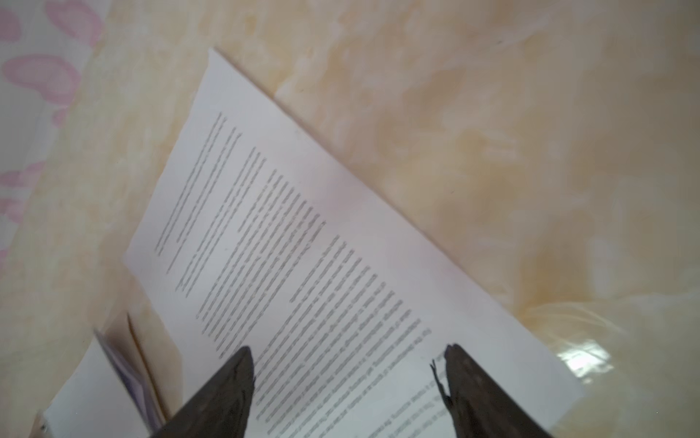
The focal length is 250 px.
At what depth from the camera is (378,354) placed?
0.145m

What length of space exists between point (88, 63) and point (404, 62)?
34.5 cm

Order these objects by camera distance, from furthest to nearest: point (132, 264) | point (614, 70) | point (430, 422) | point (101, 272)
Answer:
point (101, 272) → point (132, 264) → point (430, 422) → point (614, 70)

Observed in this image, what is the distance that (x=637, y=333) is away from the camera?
10.1 cm

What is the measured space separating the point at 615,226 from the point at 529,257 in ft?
0.109

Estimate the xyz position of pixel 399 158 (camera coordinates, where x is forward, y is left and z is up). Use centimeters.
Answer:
(13.7, -2.9, 3.2)

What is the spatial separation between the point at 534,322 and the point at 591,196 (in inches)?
2.28

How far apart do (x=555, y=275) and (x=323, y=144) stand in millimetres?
137

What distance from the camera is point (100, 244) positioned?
0.869 feet

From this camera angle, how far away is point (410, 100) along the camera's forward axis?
0.440 feet

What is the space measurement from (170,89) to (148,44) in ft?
0.172

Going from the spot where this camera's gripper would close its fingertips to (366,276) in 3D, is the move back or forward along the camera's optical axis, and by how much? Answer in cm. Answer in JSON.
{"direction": "forward", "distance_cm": 5.3}

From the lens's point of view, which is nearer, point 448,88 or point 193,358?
point 448,88

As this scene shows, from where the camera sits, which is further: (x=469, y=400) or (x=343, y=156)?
(x=343, y=156)

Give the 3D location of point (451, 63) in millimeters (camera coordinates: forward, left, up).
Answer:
(126, -53, 75)

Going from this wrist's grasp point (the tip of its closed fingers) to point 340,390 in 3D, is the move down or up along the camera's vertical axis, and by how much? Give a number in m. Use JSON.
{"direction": "down", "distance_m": 0.051}

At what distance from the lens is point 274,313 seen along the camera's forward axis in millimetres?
175

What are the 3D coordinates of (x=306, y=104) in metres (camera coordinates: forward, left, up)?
(0.160, 0.027, 0.070)

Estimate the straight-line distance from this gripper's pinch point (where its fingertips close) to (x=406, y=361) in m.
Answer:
0.062

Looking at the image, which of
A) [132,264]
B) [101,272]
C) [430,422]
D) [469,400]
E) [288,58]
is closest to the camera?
[469,400]

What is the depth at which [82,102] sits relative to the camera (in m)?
0.270

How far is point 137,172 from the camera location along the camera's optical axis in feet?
0.768

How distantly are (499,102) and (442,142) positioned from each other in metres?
0.030

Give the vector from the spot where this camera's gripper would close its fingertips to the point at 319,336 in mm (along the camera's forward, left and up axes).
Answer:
(66, 18, -21)

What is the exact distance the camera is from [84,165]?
274 mm

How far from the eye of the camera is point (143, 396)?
0.741 ft

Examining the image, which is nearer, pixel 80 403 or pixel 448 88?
pixel 448 88
